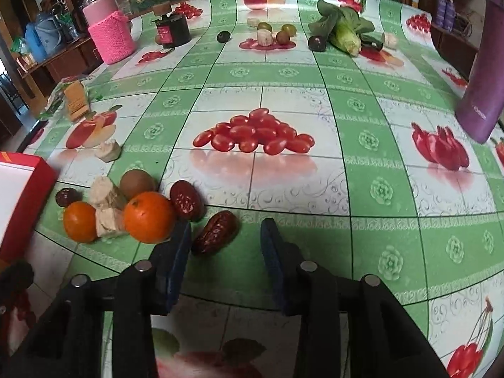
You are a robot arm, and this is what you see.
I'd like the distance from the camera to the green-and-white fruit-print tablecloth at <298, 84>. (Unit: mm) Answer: 211 mm
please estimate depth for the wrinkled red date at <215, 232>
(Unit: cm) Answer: 11.7 cm
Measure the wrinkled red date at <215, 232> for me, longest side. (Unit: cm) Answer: 3.0 cm
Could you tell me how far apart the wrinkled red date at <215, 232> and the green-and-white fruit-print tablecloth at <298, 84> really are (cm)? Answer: 17.7 cm
